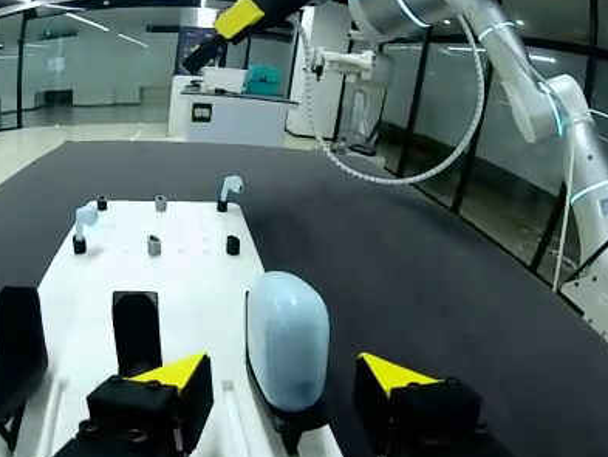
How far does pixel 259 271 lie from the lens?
0.780 feet

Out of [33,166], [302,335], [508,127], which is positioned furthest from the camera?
[508,127]

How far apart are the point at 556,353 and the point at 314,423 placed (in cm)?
21.7

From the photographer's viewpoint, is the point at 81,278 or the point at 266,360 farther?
the point at 81,278

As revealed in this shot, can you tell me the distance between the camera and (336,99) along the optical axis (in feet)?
13.086

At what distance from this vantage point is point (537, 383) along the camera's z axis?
159 millimetres

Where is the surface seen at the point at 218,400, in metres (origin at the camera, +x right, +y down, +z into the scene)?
(-0.038, 0.078, 0.129)

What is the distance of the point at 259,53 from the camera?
13.423ft

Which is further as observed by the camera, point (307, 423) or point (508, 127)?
point (508, 127)

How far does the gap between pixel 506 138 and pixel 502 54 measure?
2.269 metres

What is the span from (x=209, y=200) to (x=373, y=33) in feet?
1.088

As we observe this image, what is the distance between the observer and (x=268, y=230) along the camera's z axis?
31.2 centimetres

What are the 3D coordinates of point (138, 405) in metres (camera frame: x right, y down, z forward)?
(-0.041, 0.044, 0.065)

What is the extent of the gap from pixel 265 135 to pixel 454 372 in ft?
8.311

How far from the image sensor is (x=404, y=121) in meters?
3.506

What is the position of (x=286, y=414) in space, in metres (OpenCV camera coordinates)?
(-0.006, 0.066, 0.103)

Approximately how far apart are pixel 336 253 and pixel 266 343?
0.192 meters

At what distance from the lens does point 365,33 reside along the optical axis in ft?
1.355

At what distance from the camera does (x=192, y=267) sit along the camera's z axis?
0.741ft

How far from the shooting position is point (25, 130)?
11.525ft

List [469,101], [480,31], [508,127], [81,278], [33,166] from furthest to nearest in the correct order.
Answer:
[469,101] → [508,127] → [480,31] → [33,166] → [81,278]

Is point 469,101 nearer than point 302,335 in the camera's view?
No

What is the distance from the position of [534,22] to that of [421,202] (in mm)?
3025
